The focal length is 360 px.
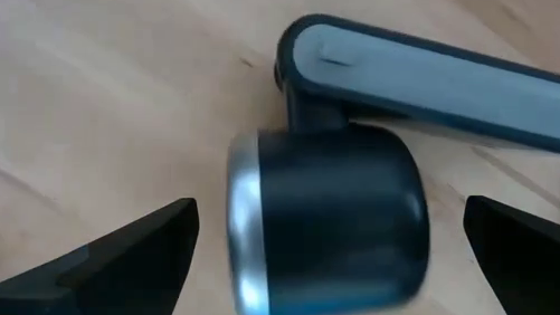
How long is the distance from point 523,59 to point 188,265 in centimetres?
13.8

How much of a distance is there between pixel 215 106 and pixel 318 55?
61mm

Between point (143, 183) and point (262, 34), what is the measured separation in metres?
0.074

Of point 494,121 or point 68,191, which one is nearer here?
point 494,121

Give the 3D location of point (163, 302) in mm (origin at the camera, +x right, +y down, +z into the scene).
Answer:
(-27, 34, 86)

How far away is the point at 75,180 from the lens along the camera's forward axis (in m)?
0.146

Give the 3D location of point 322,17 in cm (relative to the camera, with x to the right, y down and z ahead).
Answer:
(1.1, -3.5, 9.0)

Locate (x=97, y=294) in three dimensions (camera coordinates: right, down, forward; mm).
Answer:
(-31, 23, 63)

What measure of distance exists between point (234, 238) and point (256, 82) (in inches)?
2.71

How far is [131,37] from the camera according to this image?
0.136 m

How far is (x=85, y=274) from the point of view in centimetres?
6.3

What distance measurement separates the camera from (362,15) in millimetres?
130

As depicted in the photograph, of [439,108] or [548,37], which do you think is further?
[548,37]

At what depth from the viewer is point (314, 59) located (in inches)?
3.48

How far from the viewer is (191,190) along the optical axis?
0.145 meters

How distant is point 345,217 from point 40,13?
13.2 centimetres

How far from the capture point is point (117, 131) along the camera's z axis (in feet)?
0.466

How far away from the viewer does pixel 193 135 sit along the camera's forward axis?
141 mm

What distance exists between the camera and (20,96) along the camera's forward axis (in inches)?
5.56

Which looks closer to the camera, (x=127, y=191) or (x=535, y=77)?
(x=535, y=77)

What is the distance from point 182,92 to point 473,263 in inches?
5.37
